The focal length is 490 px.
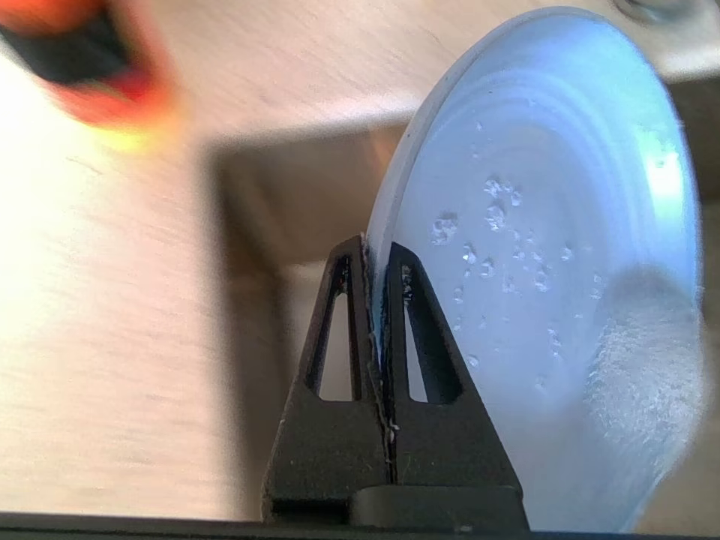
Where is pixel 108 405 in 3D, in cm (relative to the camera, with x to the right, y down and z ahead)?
(-11.1, 5.9, 20.5)

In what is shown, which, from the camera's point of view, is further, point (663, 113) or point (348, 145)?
point (348, 145)

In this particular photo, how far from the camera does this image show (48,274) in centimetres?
22.0

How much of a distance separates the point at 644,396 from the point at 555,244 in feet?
0.26

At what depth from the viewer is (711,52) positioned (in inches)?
10.61

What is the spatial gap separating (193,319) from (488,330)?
0.13 metres

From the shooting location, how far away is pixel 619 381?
21.6 centimetres

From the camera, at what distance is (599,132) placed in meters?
0.20

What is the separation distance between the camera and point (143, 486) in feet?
0.65

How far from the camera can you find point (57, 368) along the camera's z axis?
0.21 meters

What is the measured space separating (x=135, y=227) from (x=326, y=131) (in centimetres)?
10.9

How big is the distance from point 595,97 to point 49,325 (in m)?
0.25

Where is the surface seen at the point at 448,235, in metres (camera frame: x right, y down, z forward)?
(0.028, -0.011, 0.164)

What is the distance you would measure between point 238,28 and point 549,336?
222 mm

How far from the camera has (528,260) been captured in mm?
191

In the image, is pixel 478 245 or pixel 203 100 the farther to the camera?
pixel 203 100

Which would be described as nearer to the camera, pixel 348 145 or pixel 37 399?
pixel 37 399

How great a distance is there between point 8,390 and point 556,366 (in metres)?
0.24

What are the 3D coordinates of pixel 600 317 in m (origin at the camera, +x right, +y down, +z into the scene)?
(0.102, 0.020, 0.218)

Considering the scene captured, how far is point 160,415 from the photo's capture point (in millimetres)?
206

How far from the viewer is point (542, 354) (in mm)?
201
